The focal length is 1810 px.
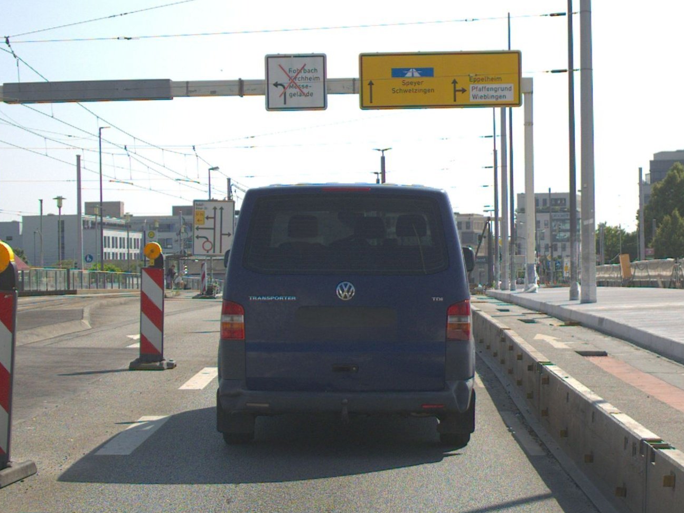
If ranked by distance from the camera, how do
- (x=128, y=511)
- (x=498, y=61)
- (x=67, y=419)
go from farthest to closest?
(x=498, y=61), (x=67, y=419), (x=128, y=511)

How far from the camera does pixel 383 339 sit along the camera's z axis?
484 inches

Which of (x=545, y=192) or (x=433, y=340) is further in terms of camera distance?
(x=545, y=192)

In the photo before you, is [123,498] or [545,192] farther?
[545,192]

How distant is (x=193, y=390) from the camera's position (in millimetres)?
18497

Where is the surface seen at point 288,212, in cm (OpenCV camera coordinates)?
(-36, -30, 1238)

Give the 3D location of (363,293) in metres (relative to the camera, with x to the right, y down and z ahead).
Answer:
(0.15, 0.25, 12.31)

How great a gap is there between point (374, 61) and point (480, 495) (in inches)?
2238

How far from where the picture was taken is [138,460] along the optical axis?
12.5 metres

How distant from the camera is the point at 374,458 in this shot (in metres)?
12.7

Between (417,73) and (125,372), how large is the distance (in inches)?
1775

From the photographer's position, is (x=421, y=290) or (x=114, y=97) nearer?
(x=421, y=290)

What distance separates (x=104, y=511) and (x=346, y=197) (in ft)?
10.5

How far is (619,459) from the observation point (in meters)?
10.4

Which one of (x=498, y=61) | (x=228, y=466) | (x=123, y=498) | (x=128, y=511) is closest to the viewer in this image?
(x=128, y=511)

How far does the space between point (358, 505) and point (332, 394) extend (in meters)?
1.77

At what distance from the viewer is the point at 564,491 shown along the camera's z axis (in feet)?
36.8

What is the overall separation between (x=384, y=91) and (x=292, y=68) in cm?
338

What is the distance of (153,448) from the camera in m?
13.3

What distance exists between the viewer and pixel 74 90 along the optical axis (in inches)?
2581

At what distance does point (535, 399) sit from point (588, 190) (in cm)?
3080

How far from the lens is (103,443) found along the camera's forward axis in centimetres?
1357

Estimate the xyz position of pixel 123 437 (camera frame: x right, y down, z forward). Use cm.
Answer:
(-168, 138, 1398)
